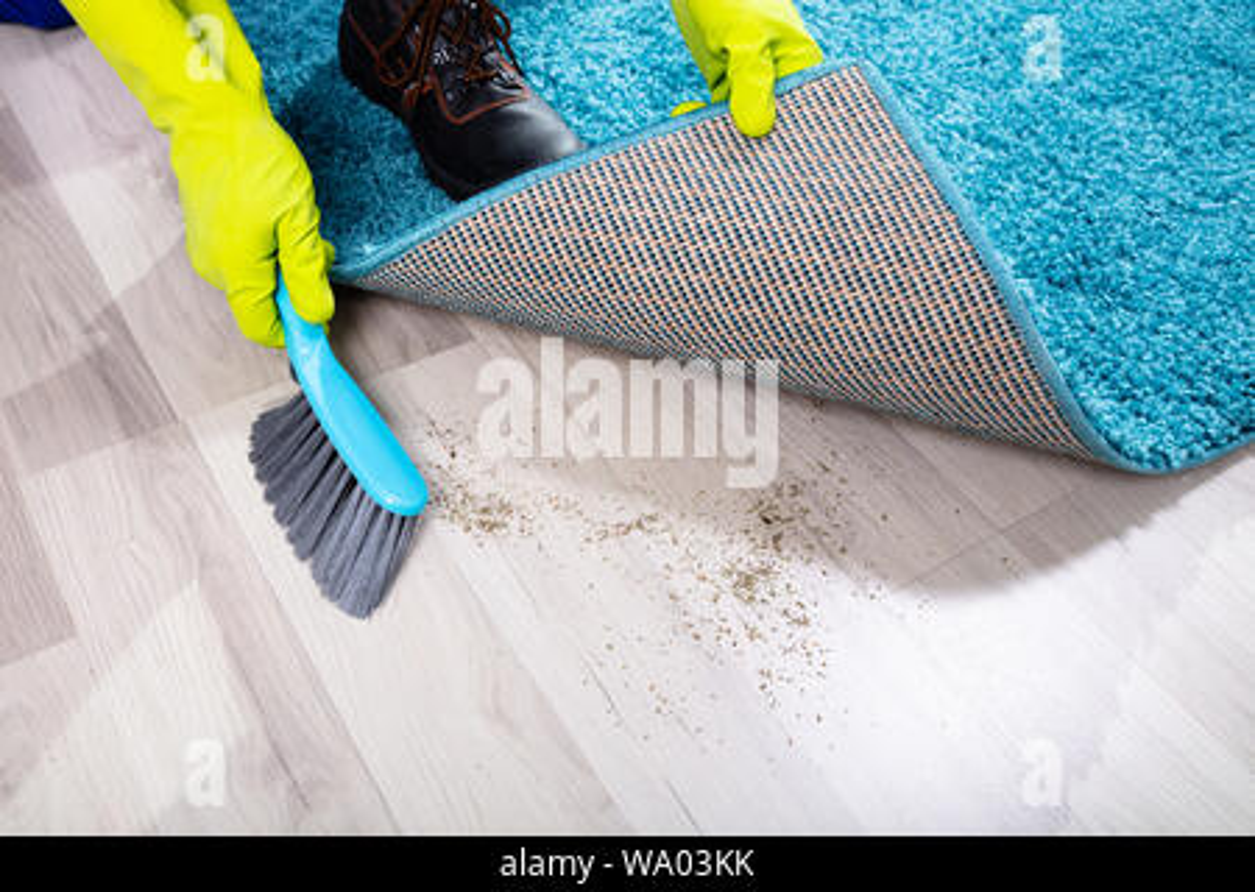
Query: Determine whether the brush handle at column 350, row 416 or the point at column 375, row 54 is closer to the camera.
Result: The brush handle at column 350, row 416 is in front.
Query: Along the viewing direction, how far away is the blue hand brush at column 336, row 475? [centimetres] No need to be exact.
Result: It's roughly 95 centimetres from the lens.
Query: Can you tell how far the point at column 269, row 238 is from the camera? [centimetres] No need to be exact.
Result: Approximately 97 centimetres.
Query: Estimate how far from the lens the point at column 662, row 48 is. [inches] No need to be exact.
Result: I'd say 48 inches.
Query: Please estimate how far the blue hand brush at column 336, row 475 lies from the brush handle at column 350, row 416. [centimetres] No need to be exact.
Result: Approximately 4 centimetres.
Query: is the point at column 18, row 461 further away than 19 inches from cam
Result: yep
